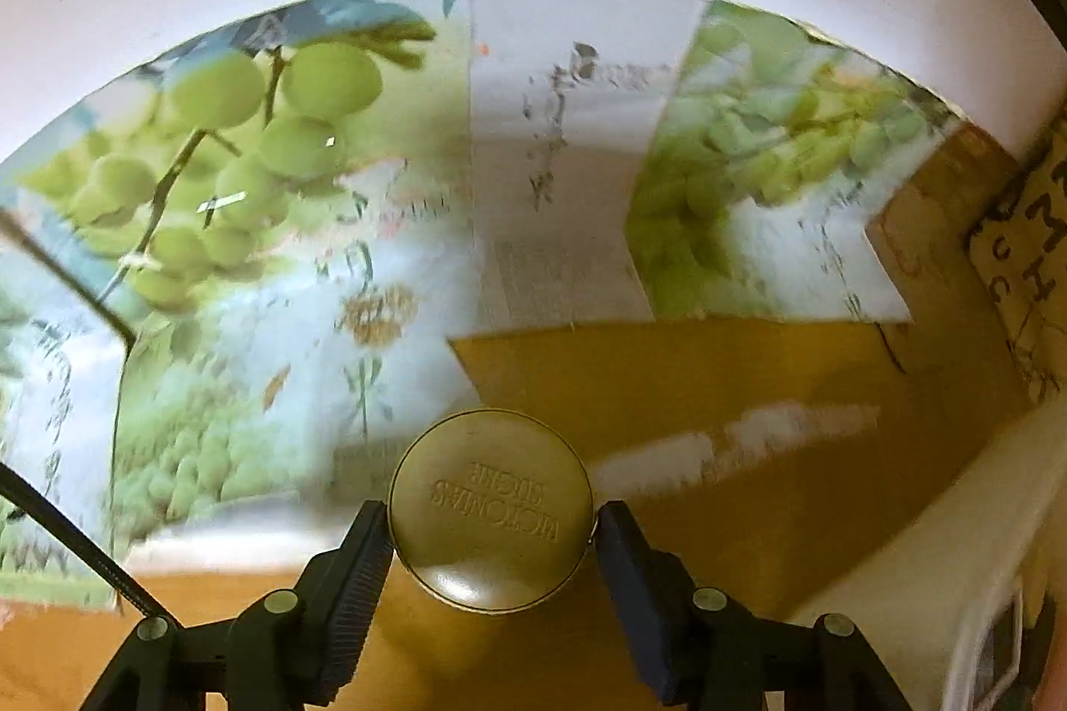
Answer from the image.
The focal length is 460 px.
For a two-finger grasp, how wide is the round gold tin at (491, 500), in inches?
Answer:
2.0 inches
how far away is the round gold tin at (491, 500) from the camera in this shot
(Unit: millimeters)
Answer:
106 millimeters
